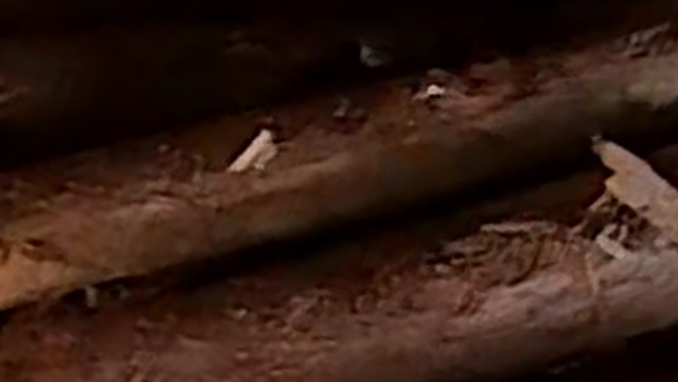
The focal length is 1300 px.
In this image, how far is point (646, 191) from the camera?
64.0 cm

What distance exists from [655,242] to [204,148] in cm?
24.5

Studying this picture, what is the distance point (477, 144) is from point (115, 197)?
0.643ft

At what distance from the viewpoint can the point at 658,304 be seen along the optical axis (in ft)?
2.13

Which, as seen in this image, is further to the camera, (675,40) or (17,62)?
(17,62)

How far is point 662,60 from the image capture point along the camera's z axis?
692 mm

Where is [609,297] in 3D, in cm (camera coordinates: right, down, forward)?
(13.6, 5.3, 64.4)

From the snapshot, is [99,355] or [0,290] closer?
[99,355]

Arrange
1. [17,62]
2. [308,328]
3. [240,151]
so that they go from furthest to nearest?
[17,62], [240,151], [308,328]

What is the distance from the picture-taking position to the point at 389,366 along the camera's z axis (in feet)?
2.11

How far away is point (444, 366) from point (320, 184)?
117 mm

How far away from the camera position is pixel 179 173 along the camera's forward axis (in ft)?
2.29

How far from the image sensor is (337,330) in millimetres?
633

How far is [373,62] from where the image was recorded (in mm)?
755

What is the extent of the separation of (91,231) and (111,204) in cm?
1.9

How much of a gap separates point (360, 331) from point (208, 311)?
0.08 m

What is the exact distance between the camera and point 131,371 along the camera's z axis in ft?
2.10

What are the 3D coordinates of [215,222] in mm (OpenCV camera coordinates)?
(-66, 17, 701)

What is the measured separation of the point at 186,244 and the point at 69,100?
0.393 feet

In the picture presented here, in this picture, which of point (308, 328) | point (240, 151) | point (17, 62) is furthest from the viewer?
point (17, 62)

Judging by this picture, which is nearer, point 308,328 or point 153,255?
point 308,328

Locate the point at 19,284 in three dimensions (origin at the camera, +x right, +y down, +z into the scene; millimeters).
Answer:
(-175, 51, 716)

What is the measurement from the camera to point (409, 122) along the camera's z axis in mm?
696
